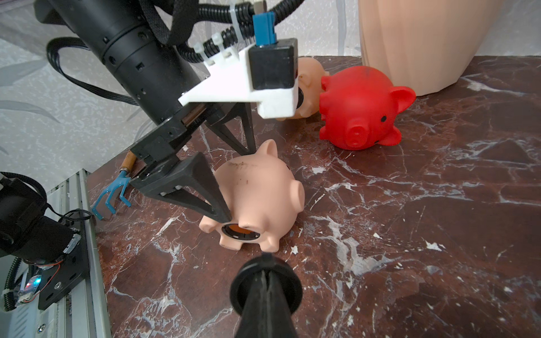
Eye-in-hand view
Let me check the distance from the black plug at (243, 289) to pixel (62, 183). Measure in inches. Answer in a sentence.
The black plug at (243, 289) and pixel (62, 183) are 29.5 inches apart.
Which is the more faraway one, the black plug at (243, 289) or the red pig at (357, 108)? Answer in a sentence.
Comparing the red pig at (357, 108) and the black plug at (243, 289), the more distant object is the red pig.
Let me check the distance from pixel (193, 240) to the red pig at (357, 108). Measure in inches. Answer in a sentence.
The distance of pixel (193, 240) from the red pig at (357, 108) is about 11.5 inches.
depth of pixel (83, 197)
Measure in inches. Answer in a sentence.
The distance from the camera to pixel (83, 197) is 18.6 inches.
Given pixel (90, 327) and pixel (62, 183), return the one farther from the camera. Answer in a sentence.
Checking pixel (90, 327) against pixel (62, 183), the farther from the camera turns out to be pixel (62, 183).
